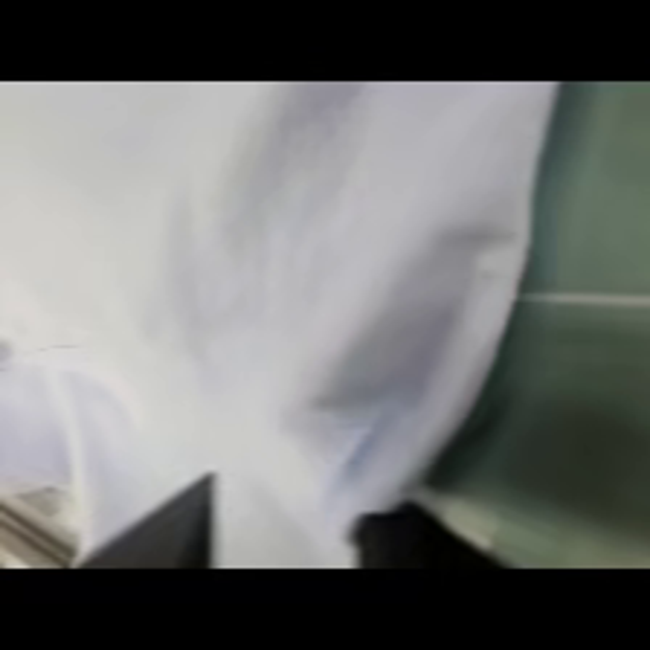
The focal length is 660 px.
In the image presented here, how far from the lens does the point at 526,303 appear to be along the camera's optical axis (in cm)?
12.5

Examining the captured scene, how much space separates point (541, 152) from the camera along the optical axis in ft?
0.37

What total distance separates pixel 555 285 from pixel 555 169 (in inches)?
0.82

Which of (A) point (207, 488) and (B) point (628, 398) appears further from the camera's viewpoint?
(A) point (207, 488)

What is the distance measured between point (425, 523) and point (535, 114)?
0.09m

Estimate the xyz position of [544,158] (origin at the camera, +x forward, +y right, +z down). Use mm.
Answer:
(112, 44, -34)

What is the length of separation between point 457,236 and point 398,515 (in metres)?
0.07

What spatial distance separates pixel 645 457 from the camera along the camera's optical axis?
5.05 inches

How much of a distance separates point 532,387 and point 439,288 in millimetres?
27

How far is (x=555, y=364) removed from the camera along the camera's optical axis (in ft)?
0.42

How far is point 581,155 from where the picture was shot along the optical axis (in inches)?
4.25

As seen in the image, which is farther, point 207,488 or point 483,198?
point 207,488

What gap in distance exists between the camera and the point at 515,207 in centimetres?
11.9

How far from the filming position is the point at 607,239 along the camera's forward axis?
11.1 cm

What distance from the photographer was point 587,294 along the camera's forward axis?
118 mm

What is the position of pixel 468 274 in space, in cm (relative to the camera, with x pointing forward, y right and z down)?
(13.1, 3.7, -1.7)

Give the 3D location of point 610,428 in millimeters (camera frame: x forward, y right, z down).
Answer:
(130, 64, 13)

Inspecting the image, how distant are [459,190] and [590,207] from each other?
23 millimetres

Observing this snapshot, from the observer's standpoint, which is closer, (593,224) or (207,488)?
(593,224)

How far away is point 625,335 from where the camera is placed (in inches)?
4.66
